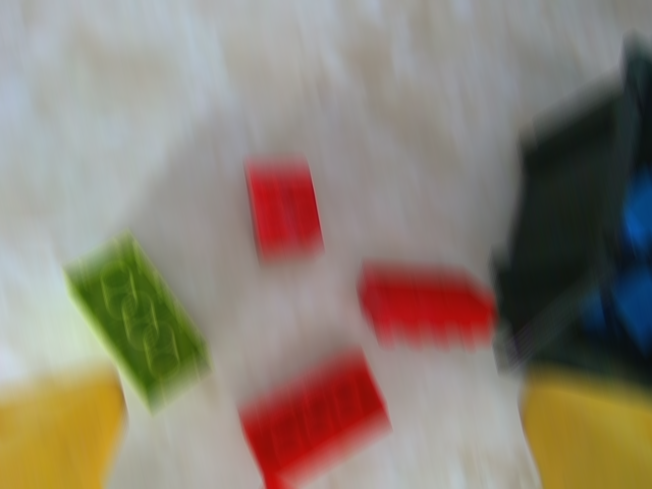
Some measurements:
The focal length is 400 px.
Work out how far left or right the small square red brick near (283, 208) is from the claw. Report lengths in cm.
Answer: left: 2.0
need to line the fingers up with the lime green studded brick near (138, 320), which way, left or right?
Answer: left
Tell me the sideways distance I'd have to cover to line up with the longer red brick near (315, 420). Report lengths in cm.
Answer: left: 0.3
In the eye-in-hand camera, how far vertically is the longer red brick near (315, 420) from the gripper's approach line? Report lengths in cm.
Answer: down: 8.1
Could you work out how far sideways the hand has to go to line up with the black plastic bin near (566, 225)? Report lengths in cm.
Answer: right: 13.2
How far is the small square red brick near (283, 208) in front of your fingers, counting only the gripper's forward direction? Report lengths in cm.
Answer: 12.2
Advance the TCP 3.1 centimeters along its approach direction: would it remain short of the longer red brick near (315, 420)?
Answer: yes
